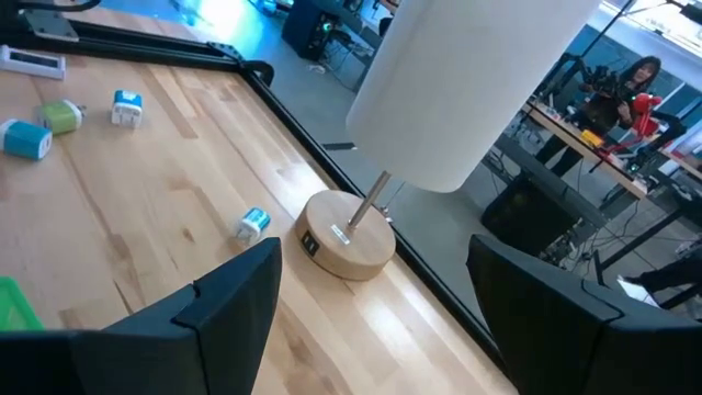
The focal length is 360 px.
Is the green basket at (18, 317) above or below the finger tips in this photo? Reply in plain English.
In the photo, the green basket at (18, 317) is below the finger tips.

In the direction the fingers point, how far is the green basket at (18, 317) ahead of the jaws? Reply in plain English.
0.093 metres along the approach axis.

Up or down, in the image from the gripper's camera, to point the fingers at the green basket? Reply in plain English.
Down, as the camera sees it.

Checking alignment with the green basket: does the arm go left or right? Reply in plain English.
For the green basket, it's left.

